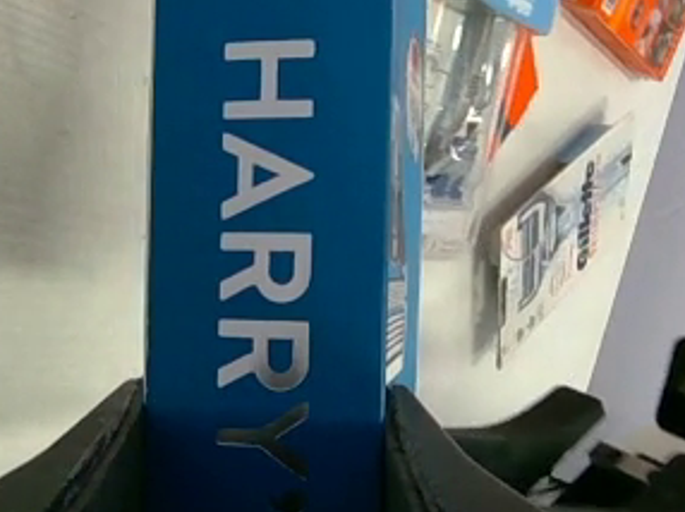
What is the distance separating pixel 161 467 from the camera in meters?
0.13

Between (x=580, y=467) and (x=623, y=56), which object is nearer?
(x=580, y=467)

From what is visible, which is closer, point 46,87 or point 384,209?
point 384,209

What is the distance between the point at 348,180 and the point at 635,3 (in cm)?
54.2

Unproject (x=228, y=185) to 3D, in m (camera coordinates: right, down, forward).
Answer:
(-0.015, -0.010, 0.128)

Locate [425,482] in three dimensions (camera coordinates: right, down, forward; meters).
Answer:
(0.009, 0.024, 0.100)

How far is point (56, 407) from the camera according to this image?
12.42 inches

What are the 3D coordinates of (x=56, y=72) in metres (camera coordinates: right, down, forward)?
(-0.086, -0.055, 0.282)

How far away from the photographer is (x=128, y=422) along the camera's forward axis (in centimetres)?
11.8

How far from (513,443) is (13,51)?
8.70 inches

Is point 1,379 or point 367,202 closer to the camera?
point 367,202

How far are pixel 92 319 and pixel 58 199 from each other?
1.86 inches

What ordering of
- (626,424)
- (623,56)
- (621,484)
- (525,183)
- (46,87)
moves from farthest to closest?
(626,424) > (623,56) > (525,183) > (621,484) > (46,87)

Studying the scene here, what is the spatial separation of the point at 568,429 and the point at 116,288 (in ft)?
0.60

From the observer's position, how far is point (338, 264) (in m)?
0.13

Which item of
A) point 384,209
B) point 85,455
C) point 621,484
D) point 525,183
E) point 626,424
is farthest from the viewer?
point 626,424

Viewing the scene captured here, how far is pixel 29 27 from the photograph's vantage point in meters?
0.27

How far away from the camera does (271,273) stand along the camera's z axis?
0.416 feet

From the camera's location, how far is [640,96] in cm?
75.8

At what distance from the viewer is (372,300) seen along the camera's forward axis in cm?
12.5

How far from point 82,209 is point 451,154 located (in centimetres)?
18.3

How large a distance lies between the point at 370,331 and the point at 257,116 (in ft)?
0.11

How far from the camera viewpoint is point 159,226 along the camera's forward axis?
0.13m
